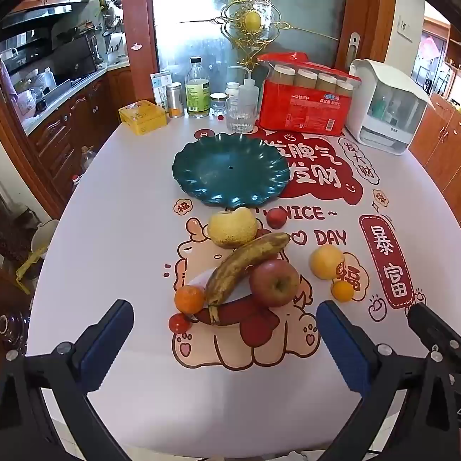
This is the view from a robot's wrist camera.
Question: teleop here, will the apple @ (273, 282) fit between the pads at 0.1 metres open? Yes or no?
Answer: yes

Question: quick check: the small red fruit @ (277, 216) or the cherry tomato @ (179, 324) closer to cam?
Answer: cherry tomato

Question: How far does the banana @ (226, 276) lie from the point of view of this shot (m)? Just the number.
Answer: 0.288

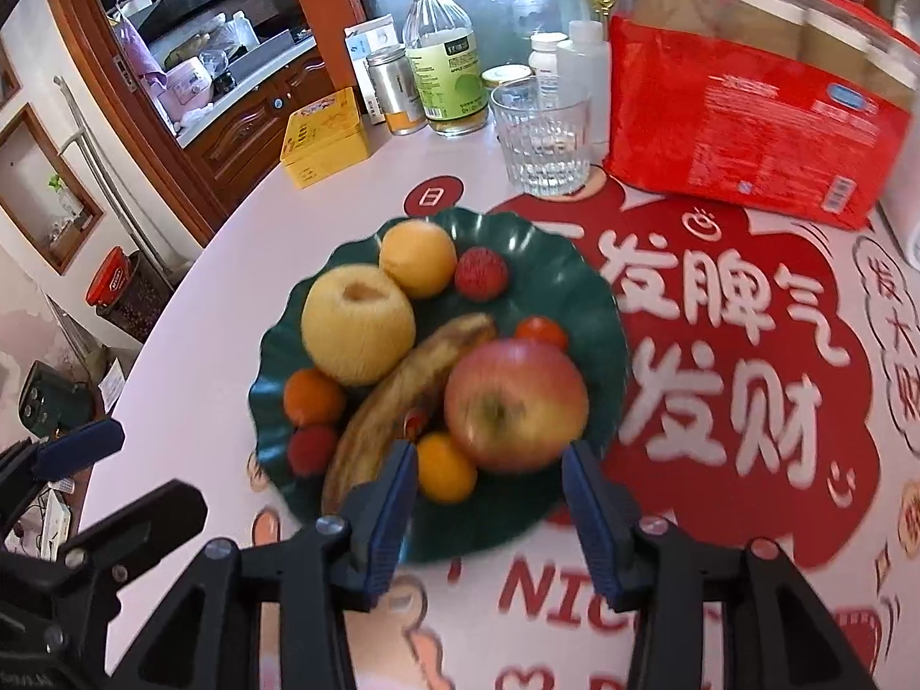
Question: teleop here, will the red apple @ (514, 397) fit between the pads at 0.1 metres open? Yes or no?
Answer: yes

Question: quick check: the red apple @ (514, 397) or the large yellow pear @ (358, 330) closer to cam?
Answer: red apple

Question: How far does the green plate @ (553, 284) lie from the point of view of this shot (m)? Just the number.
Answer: 0.246

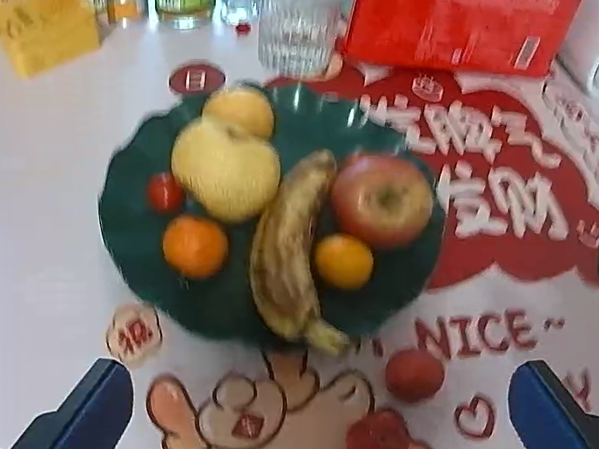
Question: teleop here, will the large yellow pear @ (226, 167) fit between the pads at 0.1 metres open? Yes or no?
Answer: yes

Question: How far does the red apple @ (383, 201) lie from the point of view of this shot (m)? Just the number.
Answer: 0.288

